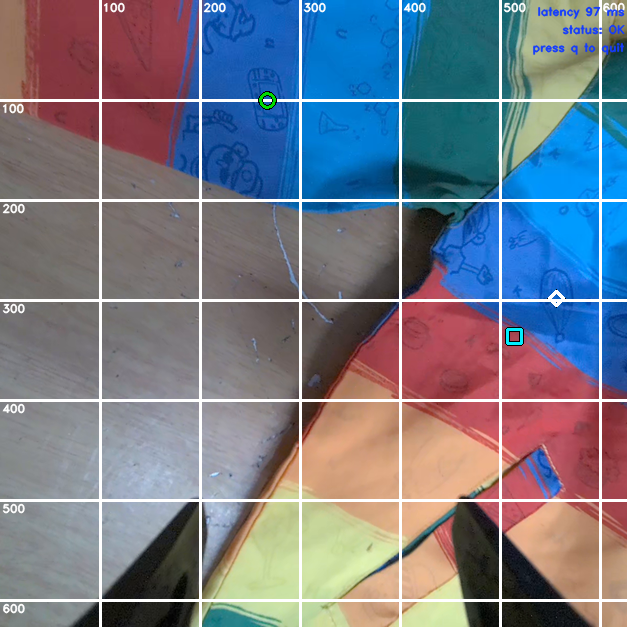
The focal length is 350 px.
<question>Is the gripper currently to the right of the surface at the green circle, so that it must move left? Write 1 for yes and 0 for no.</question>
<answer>1</answer>
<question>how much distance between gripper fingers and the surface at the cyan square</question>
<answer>5.6 inches</answer>
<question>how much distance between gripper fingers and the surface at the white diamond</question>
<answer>6.6 inches</answer>
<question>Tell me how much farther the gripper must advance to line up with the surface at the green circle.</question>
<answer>5.1 inches</answer>
